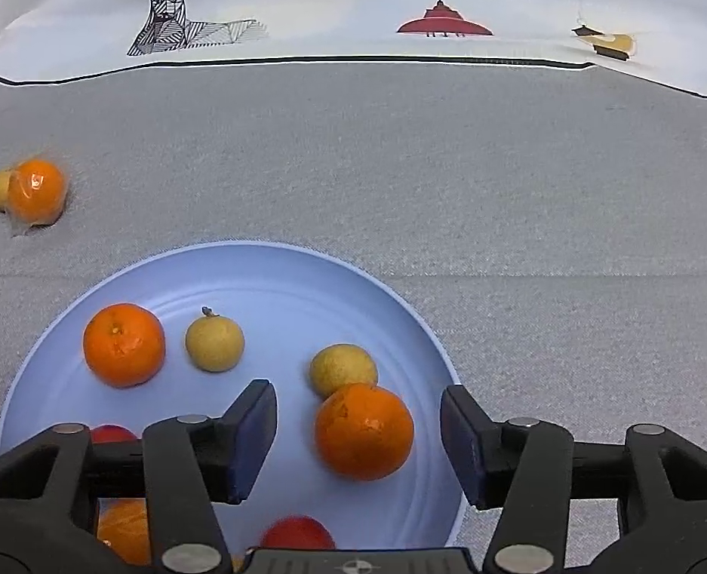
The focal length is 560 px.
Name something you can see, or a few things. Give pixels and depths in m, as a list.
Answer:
- yellow-brown fruit (339,370): 0.230 m
- blue plate (424,353): 0.238 m
- grey-clothed tabletop (592,210): 0.314 m
- orange (363,431): 0.203 m

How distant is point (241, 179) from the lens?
0.332 m

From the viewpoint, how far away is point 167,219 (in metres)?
0.313

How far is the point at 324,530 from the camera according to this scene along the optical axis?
19.2cm

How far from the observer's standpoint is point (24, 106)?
386mm

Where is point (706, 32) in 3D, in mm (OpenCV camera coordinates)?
(363, -257, 452)

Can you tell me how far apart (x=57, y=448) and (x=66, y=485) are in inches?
0.63

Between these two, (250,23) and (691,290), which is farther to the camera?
(250,23)

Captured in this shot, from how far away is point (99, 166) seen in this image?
0.343m

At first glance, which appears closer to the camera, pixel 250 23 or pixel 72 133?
pixel 72 133

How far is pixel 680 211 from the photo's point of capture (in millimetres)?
313

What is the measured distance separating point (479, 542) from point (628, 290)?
0.159 metres

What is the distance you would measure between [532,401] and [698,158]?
0.780ft

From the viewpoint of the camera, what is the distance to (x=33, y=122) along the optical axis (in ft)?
1.223

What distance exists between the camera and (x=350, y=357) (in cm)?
23.4

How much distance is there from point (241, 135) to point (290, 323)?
156mm

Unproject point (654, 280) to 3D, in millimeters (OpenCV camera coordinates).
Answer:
(168, -2, 283)

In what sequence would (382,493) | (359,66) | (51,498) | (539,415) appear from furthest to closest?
1. (359,66)
2. (539,415)
3. (382,493)
4. (51,498)
